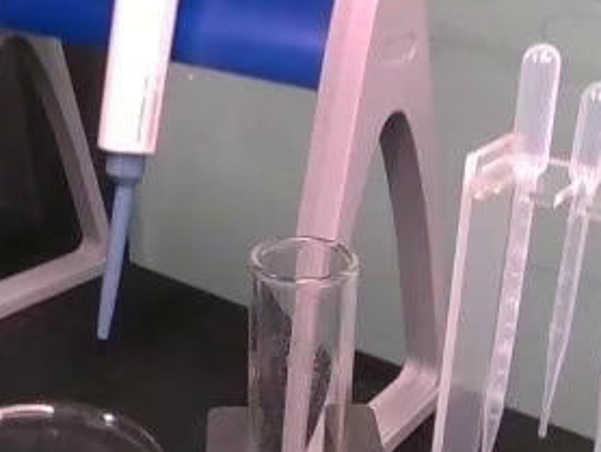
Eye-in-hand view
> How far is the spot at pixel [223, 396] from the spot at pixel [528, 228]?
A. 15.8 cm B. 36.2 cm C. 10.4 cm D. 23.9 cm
D
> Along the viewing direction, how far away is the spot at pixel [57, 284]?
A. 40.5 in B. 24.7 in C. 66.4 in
B
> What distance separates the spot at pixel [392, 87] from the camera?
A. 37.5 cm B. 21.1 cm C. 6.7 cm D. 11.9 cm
A
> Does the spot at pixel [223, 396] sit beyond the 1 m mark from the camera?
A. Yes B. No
B
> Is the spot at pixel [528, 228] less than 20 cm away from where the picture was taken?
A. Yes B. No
B
